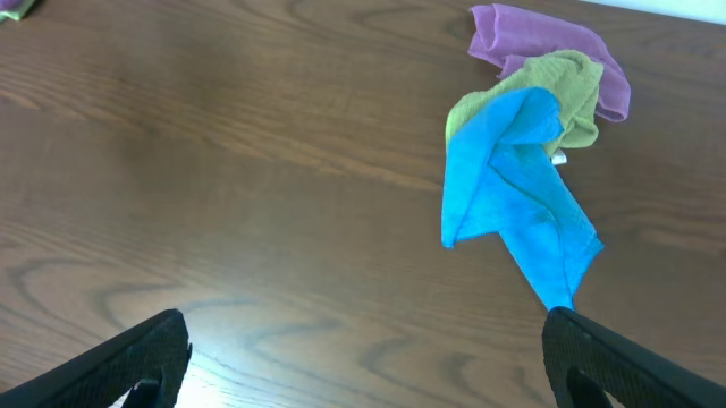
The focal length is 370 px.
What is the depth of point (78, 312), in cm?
43.9
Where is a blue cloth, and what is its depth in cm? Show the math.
Location: (507, 197)
Edge pixels: (481, 110), (538, 295)
Apparent size = sqrt((538 - 481)^2 + (295 - 110)^2) = 194 px
Physical size: about 23.0 cm
Depth = focal length * physical size / apparent size = 370 * 23.0 / 194 = 43.9 cm
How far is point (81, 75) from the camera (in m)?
0.527
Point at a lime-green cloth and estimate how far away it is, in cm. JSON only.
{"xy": [560, 71], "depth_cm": 43.6}
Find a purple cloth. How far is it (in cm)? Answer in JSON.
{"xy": [517, 34], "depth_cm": 48.6}
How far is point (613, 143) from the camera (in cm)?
48.5
